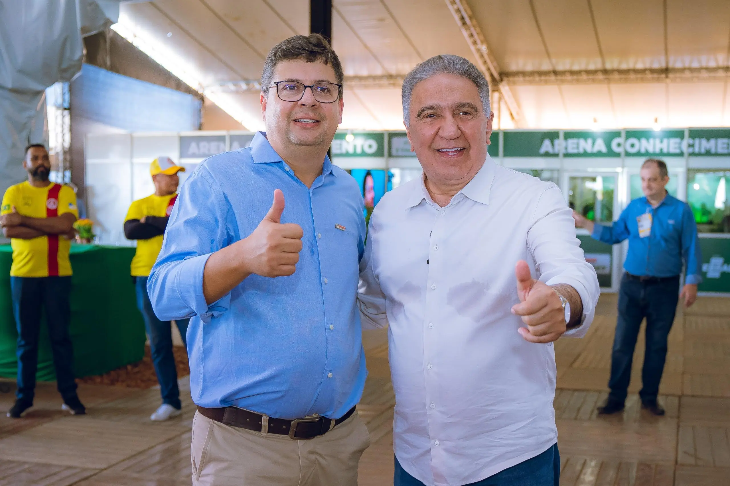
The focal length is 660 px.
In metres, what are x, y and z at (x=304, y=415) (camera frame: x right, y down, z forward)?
(-0.16, 0.46, 1.77)

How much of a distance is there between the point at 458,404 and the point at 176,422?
3527 millimetres

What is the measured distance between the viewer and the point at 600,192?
13.9 m

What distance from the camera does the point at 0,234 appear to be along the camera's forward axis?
212 inches

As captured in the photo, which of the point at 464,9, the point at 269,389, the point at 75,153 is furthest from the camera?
the point at 75,153

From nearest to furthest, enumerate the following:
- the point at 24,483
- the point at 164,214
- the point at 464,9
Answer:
the point at 24,483, the point at 164,214, the point at 464,9

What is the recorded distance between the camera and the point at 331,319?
178 cm

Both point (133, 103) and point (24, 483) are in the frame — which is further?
point (133, 103)

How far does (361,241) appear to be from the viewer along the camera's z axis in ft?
6.76

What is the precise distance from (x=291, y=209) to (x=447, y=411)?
2.23ft

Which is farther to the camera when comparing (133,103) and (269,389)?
(133,103)

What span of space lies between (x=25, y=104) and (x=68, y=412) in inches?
89.6

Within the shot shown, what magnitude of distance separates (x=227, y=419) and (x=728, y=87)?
53.2ft

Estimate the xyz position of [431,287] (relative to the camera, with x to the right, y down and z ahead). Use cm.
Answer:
(17, 11, 171)

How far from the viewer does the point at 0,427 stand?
456 centimetres

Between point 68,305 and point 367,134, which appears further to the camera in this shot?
point 367,134

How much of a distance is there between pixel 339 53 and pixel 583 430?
1289cm

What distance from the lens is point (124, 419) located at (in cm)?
483

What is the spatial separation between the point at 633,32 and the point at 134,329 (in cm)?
1159

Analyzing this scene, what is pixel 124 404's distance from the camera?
5.23m

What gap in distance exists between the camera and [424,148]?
1.80 meters

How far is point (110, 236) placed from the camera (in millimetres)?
16953

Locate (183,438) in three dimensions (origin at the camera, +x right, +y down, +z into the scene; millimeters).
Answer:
(-1193, 1287, 4359)
